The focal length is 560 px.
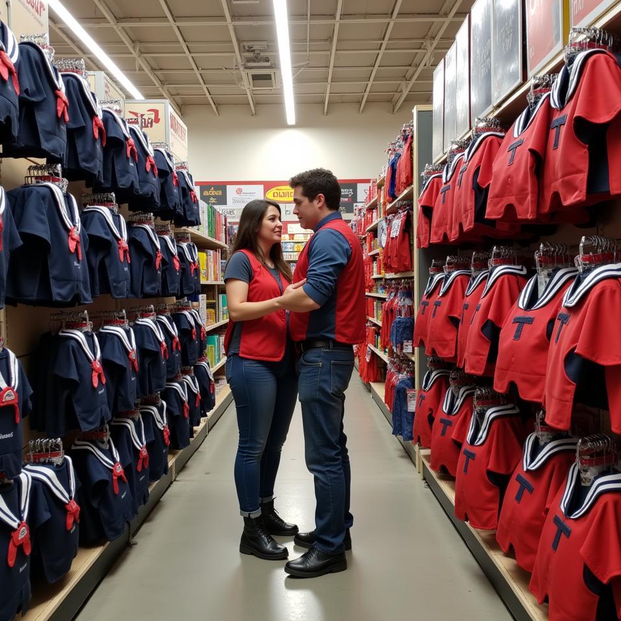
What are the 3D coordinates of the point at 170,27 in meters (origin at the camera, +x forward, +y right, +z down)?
(9.10, -2.28, -4.59)

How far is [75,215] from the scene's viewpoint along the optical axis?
2.14 m

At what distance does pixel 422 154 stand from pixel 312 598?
2868 mm

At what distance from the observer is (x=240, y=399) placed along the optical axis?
103 inches

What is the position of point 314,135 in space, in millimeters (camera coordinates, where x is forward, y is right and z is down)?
(12647, 93, -3948)

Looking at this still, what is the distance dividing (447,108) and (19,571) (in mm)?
3128

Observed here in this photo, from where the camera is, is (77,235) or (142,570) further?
(142,570)

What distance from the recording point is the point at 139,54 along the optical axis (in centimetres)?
972

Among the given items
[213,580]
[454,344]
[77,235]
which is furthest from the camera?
[454,344]

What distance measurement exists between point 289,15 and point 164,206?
6.65 m

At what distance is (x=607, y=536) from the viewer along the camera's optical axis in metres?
1.54

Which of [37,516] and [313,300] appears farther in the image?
[313,300]

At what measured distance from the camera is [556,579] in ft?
5.52

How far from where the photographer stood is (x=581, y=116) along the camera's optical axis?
1.51m

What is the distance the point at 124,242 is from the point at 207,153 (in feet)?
34.7

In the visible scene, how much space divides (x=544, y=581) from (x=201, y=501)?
7.24 ft

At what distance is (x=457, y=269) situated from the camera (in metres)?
3.19

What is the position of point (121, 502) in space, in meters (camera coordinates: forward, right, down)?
(2.52, -0.86, 0.87)

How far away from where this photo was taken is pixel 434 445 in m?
3.20

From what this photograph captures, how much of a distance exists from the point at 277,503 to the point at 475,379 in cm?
142

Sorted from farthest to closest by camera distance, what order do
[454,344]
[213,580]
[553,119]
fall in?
[454,344], [213,580], [553,119]

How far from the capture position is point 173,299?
428cm
